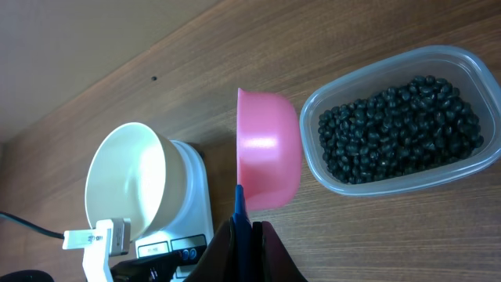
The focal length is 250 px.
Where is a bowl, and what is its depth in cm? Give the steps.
Pixel: (446, 62)
Endpoints: (386, 59), (420, 188)
Apparent size = sqrt((420 - 386)^2 + (188 - 59)^2) = 133 px
Real size: about 12.1 cm
Depth = focal length * real size / apparent size = 250 * 12.1 / 133 = 22.7 cm
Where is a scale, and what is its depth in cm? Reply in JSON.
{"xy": [185, 237], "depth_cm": 37.0}
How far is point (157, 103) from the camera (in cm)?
50.7
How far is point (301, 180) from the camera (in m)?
0.329
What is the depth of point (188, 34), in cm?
51.0
